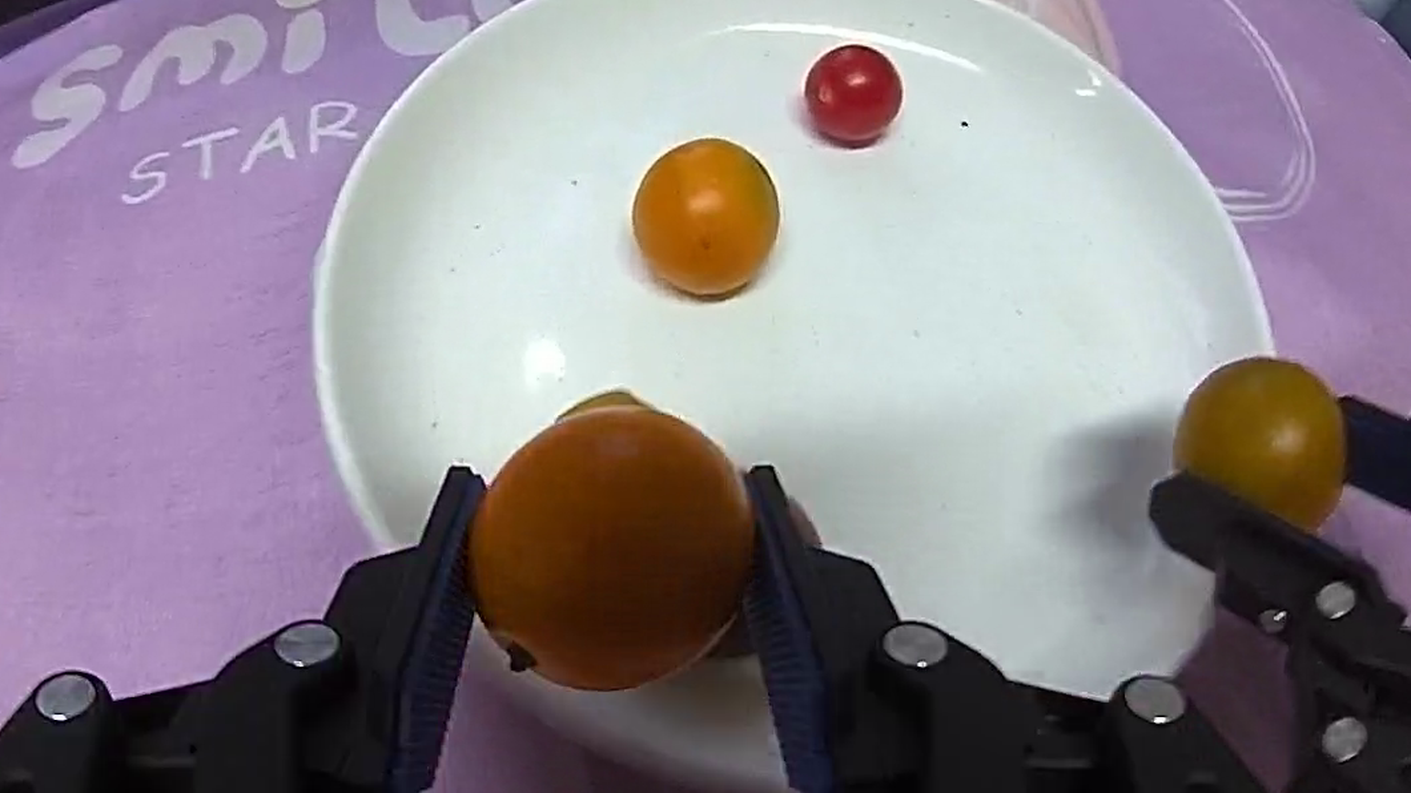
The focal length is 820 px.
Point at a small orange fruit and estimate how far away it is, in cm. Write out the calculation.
Pixel: (703, 204)
Edge pixels: (671, 285), (740, 147)
Apparent size = sqrt((740 - 671)^2 + (285 - 147)^2) = 154 px
Real size ≈ 3.9 cm
Depth = focal length * real size / apparent size = 820 * 3.9 / 154 = 20.8 cm
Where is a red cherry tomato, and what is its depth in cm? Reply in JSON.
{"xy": [852, 89], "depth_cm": 23.0}
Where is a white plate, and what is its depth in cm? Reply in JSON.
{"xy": [977, 330], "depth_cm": 21.1}
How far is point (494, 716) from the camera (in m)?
0.16
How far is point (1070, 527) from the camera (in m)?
0.18
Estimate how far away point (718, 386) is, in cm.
20.4
